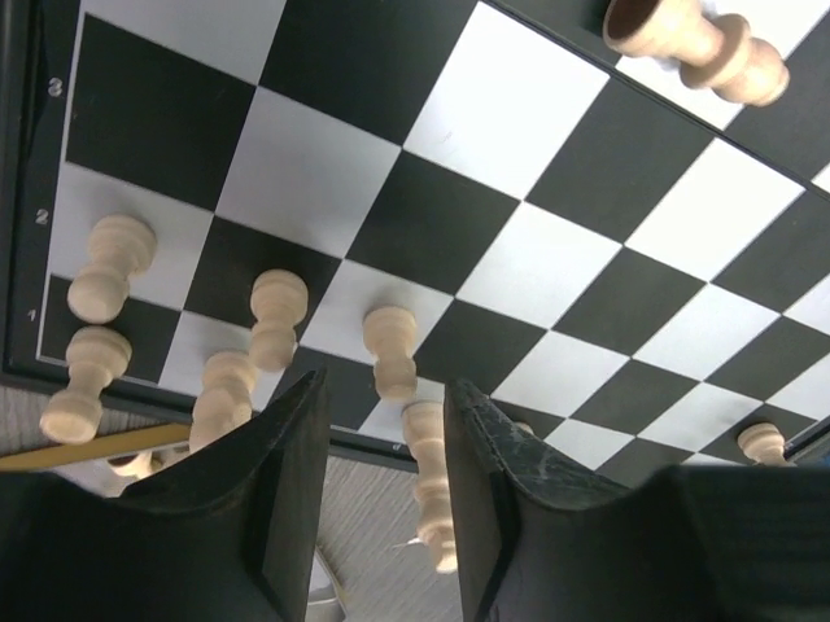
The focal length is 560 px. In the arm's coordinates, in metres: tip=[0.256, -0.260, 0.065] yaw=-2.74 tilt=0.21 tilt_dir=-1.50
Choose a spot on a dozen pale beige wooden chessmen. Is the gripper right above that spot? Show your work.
Dozen pale beige wooden chessmen: at (732, 64)
Spot straight below the gripper: (380, 363)
Offset right in the image ~ 0.073 m
Offset up in the image ~ 0.077 m
Image right, in the arm's axes = (cos(yaw), sin(yaw)) = (cos(-2.74), sin(-2.74)) = (-0.920, -0.391)
Image up, in the arm's axes = (-sin(yaw), cos(yaw)) = (0.391, -0.920)
Move = offset right * image right + offset up * image up = 0.073 * (-0.920, -0.391) + 0.077 * (0.391, -0.920) = (-0.037, -0.099) m
New position = tip + move = (0.256, -0.260) + (-0.037, -0.099) = (0.219, -0.359) m
Length of the move = sqrt((-0.037)**2 + (-0.099)**2) = 0.106 m
Lined up (within 0.02 m)? 0.106 >= 0.02, so no
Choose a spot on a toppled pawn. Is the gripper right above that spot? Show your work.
Toppled pawn: at (97, 350)
Spot straight below the gripper: (380, 363)
Offset right in the image ~ -0.081 m
Offset up in the image ~ -0.001 m
Image right, in the arm's axes = (cos(yaw), sin(yaw)) = (cos(-2.74), sin(-2.74)) = (-0.920, -0.391)
Image up, in the arm's axes = (-sin(yaw), cos(yaw)) = (0.391, -0.920)
Move = offset right * image right + offset up * image up = -0.081 * (-0.920, -0.391) + (-0.001) * (0.391, -0.920) = (0.074, 0.033) m
New position = tip + move = (0.256, -0.260) + (0.074, 0.033) = (0.330, -0.227) m
Length of the move = sqrt(0.074**2 + 0.033**2) = 0.081 m
Lined up (within 0.02 m)? 0.081 >= 0.02, so no
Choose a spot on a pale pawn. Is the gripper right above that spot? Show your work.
Pale pawn: at (278, 301)
Spot straight below the gripper: (380, 363)
Offset right in the image ~ -0.027 m
Offset up in the image ~ 0.016 m
Image right, in the arm's axes = (cos(yaw), sin(yaw)) = (cos(-2.74), sin(-2.74)) = (-0.920, -0.391)
Image up, in the arm's axes = (-sin(yaw), cos(yaw)) = (0.391, -0.920)
Move = offset right * image right + offset up * image up = -0.027 * (-0.920, -0.391) + 0.016 * (0.391, -0.920) = (0.031, -0.004) m
New position = tip + move = (0.256, -0.260) + (0.031, -0.004) = (0.287, -0.264) m
Length of the move = sqrt(0.031**2 + (-0.004)**2) = 0.031 m
Lined up (within 0.02 m)? 0.031 >= 0.02, so no
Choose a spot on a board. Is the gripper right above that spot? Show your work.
Board: at (655, 249)
Spot straight below the gripper: (380, 363)
Offset right in the image ~ 0.081 m
Offset up in the image ~ 0.022 m
Image right, in the arm's axes = (cos(yaw), sin(yaw)) = (cos(-2.74), sin(-2.74)) = (-0.920, -0.391)
Image up, in the arm's axes = (-sin(yaw), cos(yaw)) = (0.391, -0.920)
Move = offset right * image right + offset up * image up = 0.081 * (-0.920, -0.391) + 0.022 * (0.391, -0.920) = (-0.066, -0.052) m
New position = tip + move = (0.256, -0.260) + (-0.066, -0.052) = (0.190, -0.312) m
Length of the move = sqrt((-0.066)**2 + (-0.052)**2) = 0.084 m
Lined up (within 0.02 m)? 0.084 >= 0.02, so no
